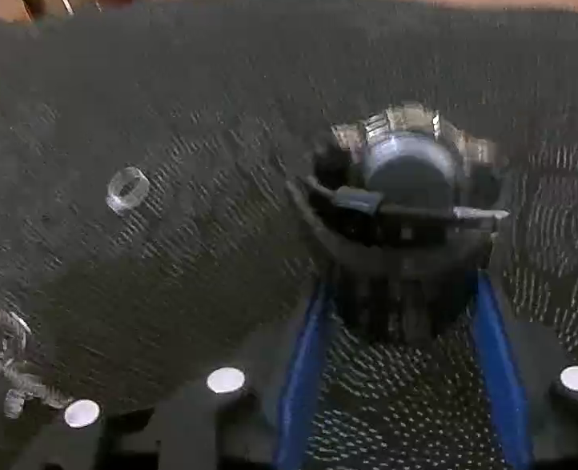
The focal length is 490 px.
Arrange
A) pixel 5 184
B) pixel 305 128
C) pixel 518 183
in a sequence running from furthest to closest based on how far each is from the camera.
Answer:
1. pixel 5 184
2. pixel 305 128
3. pixel 518 183

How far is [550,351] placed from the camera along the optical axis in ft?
0.270

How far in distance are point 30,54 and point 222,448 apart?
1.265 feet

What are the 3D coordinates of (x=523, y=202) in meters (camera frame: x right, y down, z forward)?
(0.088, -0.011, 0.170)

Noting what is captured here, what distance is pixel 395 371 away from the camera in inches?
5.97

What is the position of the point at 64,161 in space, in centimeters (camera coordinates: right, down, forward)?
(-12.8, -3.6, 25.4)

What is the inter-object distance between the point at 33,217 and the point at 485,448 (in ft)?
0.759

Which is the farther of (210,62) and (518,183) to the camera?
(210,62)

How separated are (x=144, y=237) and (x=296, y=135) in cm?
8.2

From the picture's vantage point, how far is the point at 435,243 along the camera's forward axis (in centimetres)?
9.8

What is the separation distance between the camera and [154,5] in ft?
1.087

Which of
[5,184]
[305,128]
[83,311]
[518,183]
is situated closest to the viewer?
[518,183]

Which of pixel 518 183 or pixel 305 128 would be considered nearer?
pixel 518 183

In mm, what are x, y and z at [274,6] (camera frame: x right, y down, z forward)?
(-14, -141, 286)

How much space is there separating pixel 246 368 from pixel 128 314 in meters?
0.115

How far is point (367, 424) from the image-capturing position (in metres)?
0.145

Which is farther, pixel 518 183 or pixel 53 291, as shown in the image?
pixel 53 291

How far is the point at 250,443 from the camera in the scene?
0.075m

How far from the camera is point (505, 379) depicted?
0.081 m

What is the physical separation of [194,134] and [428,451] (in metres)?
0.175

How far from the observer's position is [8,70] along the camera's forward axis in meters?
0.343

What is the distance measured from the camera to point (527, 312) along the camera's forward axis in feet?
0.486
